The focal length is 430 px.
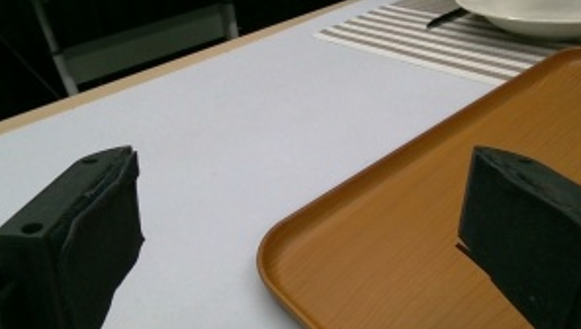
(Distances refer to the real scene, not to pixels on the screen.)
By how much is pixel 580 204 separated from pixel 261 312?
0.162m

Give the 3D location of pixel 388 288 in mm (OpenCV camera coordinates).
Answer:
(48, 61, 210)

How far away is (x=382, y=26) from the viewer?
0.550m

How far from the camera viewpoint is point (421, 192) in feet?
0.878

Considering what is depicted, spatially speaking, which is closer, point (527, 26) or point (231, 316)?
point (231, 316)

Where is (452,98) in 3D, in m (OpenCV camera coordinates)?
(0.139, -0.056, 0.372)

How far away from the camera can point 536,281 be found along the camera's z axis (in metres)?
0.081

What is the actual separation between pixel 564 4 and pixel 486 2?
89mm

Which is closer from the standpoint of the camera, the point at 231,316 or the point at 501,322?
the point at 501,322

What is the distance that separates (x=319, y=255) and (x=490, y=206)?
5.79 inches

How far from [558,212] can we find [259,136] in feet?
0.951

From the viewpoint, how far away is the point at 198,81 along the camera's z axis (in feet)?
1.548

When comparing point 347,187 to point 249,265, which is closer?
point 249,265

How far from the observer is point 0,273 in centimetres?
6.6

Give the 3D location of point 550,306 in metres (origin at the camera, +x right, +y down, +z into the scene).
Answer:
(0.047, 0.026, 0.078)

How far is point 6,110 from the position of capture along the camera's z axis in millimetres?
1597

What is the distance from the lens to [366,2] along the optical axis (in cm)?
65.5

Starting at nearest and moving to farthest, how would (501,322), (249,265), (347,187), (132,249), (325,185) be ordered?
(132,249)
(501,322)
(249,265)
(347,187)
(325,185)

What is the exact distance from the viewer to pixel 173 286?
0.227 m

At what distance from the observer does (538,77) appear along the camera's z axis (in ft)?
1.231

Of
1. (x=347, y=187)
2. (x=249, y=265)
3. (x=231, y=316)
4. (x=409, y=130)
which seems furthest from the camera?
(x=409, y=130)

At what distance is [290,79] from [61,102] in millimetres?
264

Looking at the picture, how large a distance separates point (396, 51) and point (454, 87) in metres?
0.103
